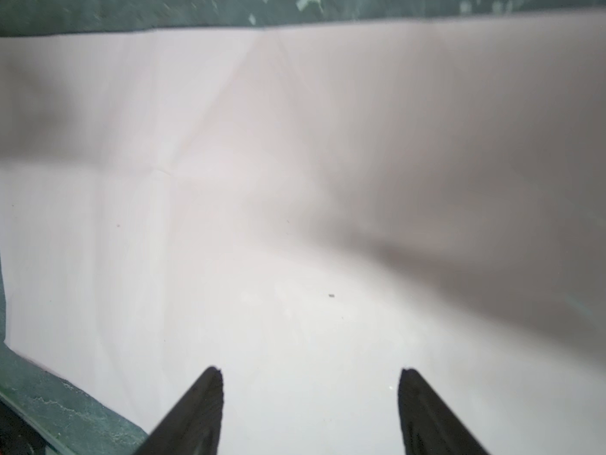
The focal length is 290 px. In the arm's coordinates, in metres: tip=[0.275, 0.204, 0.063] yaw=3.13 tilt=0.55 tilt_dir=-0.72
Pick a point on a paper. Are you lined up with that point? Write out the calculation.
Paper: at (314, 208)
Where the gripper would land: (354, 313)
Error right in the picture ≈ -0.021 m
Error up in the picture ≈ 0.047 m
Picture right, in the arm's axes = (cos(yaw), sin(yaw)) = (cos(3.13), sin(3.13)) = (-1.000, 0.012)
Picture up, in the arm's axes = (-sin(yaw), cos(yaw)) = (-0.012, -1.000)
Move = error right * picture right + error up * picture up = -0.021 * (-1.000, 0.012) + 0.047 * (-0.012, -1.000) = (0.020, -0.047) m
Goal = tip + move = (0.275, 0.204) + (0.020, -0.047) = (0.295, 0.157) m
Distance to move = sqrt(0.020^2 + (-0.047)^2) = 0.051 m
Lined up (within 0.02 m)? 0.051 >= 0.02, so no
